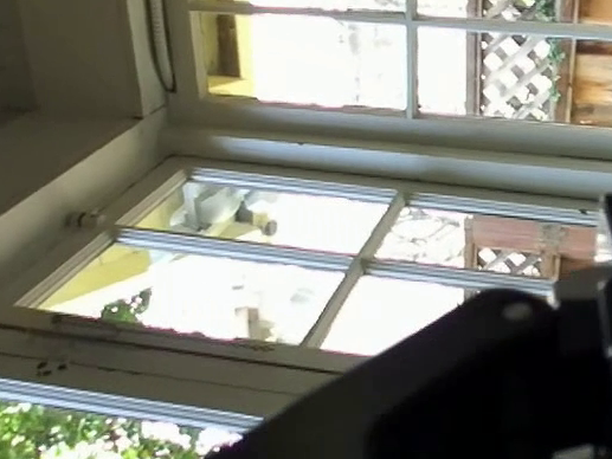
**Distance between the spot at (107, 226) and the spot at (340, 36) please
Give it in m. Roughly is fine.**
0.55 m

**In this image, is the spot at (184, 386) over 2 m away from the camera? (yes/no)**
No

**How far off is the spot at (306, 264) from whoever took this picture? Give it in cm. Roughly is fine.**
139 cm

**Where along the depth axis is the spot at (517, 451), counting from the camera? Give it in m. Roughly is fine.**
0.12 m

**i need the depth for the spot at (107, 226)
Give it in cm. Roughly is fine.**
148 cm

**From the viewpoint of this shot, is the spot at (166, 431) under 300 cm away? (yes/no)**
Yes

